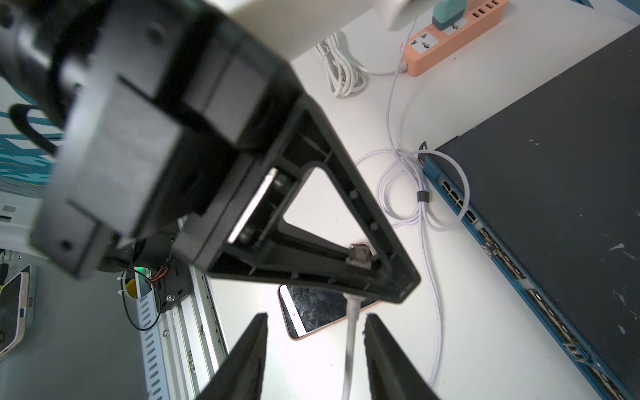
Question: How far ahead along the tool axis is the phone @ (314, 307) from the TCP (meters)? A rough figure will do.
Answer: ~0.15 meters

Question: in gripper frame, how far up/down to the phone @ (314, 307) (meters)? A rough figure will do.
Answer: down by 0.17 meters

